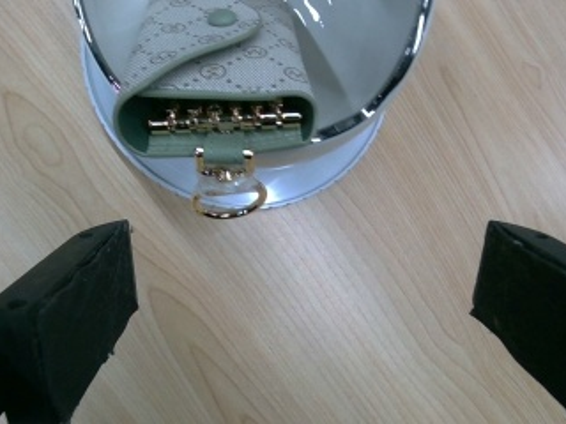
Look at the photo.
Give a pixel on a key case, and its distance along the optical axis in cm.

[216, 80], 11.9 cm

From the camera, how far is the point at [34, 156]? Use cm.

19.6

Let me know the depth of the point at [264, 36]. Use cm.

14.0

